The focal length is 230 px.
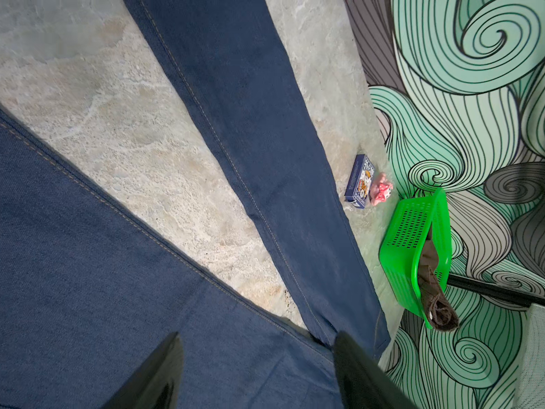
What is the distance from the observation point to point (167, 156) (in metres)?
0.223

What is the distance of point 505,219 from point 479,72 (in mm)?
392

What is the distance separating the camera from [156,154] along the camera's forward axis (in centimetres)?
21.6

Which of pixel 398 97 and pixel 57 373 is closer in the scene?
pixel 57 373

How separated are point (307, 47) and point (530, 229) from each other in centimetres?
69.4

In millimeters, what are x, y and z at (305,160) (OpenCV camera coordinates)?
(51, -65, 373)

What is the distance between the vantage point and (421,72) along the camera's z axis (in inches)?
18.46

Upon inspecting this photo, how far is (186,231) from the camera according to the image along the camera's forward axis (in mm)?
245

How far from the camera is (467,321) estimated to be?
81.1 cm

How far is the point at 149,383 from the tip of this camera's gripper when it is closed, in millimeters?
42

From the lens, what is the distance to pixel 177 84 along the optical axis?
22.3cm

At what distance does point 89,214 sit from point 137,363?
0.146 metres

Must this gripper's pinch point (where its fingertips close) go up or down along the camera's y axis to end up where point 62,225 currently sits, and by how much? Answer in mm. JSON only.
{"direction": "up", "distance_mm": 38}

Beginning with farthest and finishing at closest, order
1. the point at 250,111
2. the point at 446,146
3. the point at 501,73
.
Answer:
the point at 446,146 → the point at 501,73 → the point at 250,111

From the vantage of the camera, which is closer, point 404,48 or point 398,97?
point 404,48

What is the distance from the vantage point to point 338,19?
0.403 metres

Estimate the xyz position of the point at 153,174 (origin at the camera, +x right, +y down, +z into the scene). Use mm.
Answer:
(-116, -27, 216)

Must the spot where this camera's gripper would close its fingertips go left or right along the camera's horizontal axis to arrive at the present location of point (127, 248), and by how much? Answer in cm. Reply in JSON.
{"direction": "left", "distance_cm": 12.8}

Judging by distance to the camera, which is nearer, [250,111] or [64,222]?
[64,222]

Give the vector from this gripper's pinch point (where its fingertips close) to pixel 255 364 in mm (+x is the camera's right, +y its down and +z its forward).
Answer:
(-19, 170, 244)

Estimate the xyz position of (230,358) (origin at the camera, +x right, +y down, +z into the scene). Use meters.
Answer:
(-0.057, 0.196, 0.304)

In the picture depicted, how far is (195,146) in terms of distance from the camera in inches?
9.58

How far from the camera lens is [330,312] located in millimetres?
462

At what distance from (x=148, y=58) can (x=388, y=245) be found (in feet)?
2.047

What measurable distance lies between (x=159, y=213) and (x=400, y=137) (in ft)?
1.926

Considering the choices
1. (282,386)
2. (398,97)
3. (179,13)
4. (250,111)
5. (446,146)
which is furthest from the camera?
(446,146)

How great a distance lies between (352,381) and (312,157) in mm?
333
